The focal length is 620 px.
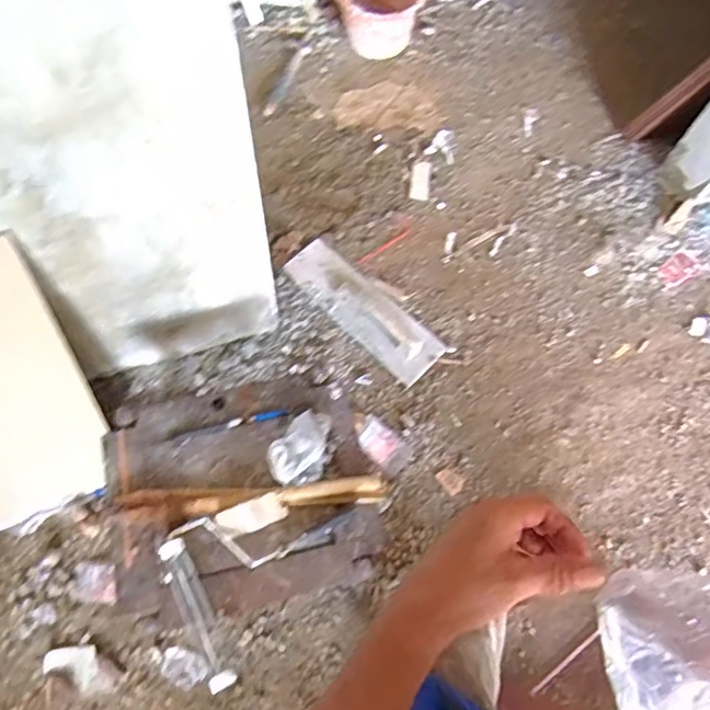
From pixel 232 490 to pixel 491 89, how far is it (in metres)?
1.463

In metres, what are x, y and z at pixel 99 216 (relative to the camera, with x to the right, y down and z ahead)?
(-0.398, -0.215, 0.969)

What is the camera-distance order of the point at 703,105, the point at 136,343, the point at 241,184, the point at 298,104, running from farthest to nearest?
the point at 298,104
the point at 703,105
the point at 136,343
the point at 241,184

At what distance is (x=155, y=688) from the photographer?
1253mm

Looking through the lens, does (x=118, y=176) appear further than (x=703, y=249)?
No

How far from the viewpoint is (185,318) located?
53.58 inches

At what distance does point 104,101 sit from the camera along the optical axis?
76.9 cm

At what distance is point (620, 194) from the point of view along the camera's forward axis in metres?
1.745

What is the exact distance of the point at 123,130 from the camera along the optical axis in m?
0.828

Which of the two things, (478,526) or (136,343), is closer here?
(478,526)

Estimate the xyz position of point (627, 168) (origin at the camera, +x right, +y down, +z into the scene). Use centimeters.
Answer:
(77.6, -53.3, 177.7)

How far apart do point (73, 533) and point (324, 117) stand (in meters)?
1.280

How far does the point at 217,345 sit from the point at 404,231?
59.4 cm

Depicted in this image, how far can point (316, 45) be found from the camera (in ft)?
6.165

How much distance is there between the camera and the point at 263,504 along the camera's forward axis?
108.7cm

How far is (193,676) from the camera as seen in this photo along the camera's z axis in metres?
1.271

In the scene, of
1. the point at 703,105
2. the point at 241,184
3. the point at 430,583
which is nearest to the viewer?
the point at 430,583

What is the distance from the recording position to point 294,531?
107.7 centimetres

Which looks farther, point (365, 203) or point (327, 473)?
point (365, 203)

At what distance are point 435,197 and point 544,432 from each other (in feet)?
2.304

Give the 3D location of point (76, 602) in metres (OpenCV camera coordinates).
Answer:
(-0.588, 0.521, 1.315)

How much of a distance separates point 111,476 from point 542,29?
176.3cm

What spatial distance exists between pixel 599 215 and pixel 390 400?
784mm
